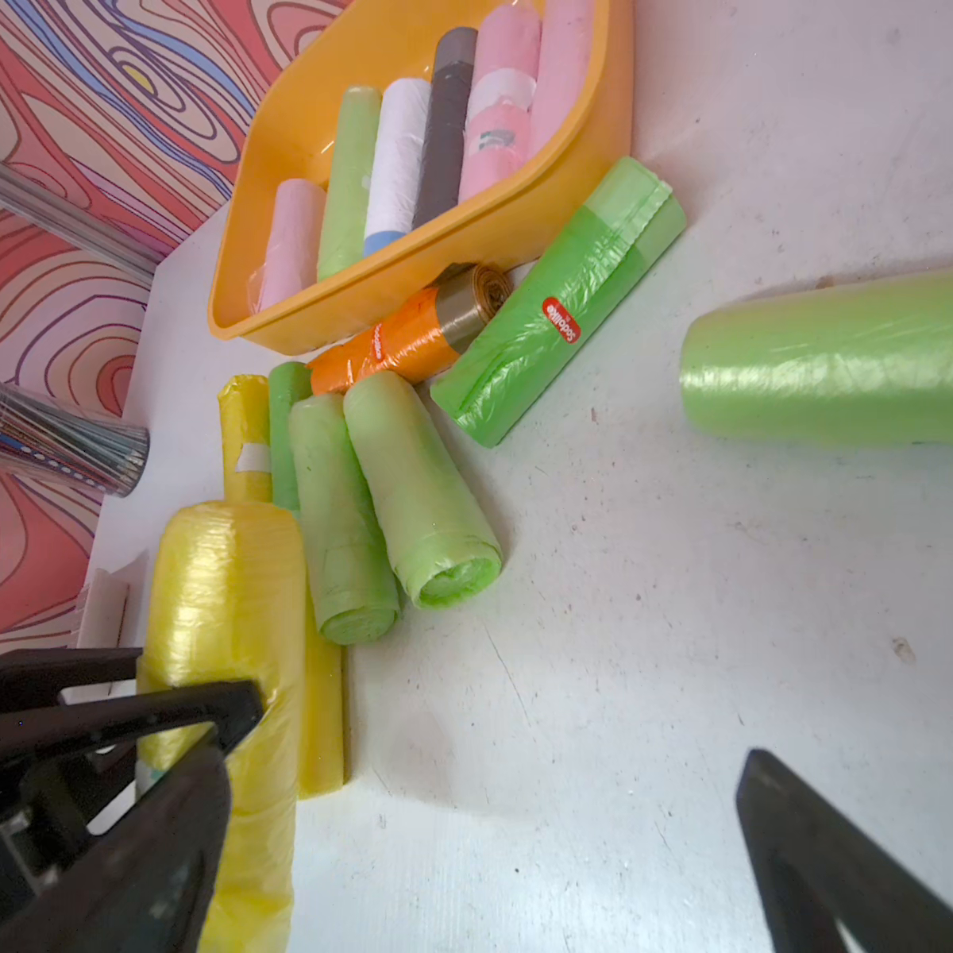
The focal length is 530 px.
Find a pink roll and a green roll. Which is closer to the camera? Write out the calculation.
Pink roll: pixel (288, 272), depth ≈ 44.0 cm
Green roll: pixel (627, 223), depth ≈ 24.9 cm
Compare the depths: 24.9 < 44.0
Answer: green roll
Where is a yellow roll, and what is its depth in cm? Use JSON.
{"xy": [246, 395], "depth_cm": 43.5}
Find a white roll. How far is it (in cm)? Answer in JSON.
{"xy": [405, 104], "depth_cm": 38.5}
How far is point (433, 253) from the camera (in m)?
0.305
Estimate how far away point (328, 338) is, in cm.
42.5
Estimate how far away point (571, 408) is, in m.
0.289
